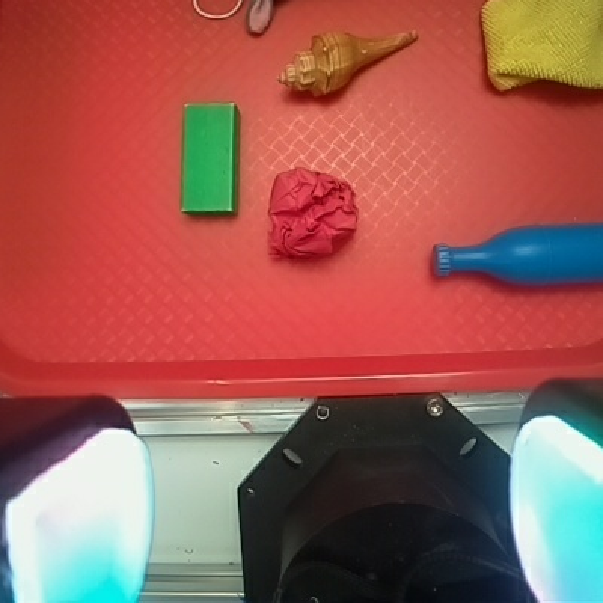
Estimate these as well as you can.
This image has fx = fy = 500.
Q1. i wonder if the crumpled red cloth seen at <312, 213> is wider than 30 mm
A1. yes

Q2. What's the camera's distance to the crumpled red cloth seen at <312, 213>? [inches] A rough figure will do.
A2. 11 in.

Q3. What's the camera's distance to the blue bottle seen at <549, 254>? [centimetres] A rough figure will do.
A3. I'd estimate 26 cm.

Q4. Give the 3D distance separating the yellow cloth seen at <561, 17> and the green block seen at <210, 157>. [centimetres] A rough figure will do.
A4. I get 22 cm.

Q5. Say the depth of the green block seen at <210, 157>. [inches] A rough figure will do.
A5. I'd estimate 11 in.

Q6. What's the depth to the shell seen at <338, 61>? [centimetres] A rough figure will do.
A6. It's roughly 28 cm from the lens.

